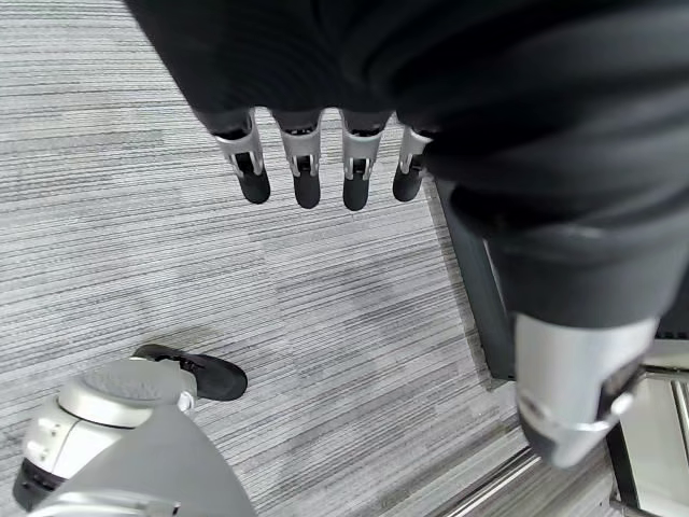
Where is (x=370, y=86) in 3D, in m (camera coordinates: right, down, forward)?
(0.004, -0.036, 0.064)

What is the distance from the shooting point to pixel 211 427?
574 mm

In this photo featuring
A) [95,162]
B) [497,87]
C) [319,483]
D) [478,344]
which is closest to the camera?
[497,87]

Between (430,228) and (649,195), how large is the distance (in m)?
0.801

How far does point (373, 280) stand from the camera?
0.737 meters

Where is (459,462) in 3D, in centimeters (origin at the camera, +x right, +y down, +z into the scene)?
(24.3, 42.2, 77.2)

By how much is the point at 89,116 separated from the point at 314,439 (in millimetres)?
684

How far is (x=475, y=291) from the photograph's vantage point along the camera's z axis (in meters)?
0.800

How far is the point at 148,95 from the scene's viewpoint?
60.0 cm

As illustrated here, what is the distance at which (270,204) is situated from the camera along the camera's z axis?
2.178 feet

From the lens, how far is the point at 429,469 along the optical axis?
0.736 metres

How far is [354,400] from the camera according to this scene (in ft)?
2.250

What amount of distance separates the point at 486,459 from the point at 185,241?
0.812m

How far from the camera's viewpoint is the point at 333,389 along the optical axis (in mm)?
670

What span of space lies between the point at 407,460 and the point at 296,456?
9.64 inches

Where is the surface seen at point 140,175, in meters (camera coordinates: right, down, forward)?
(-0.361, -0.175, 0.580)

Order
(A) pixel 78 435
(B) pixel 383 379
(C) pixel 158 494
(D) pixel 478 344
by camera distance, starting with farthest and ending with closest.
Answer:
(D) pixel 478 344, (B) pixel 383 379, (A) pixel 78 435, (C) pixel 158 494

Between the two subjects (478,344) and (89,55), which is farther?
(478,344)

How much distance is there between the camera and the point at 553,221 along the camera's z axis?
0.048m

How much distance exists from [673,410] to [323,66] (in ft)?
3.703

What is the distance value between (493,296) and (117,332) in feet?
2.331

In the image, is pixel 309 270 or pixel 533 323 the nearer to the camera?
pixel 533 323

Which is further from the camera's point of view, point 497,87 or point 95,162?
point 95,162
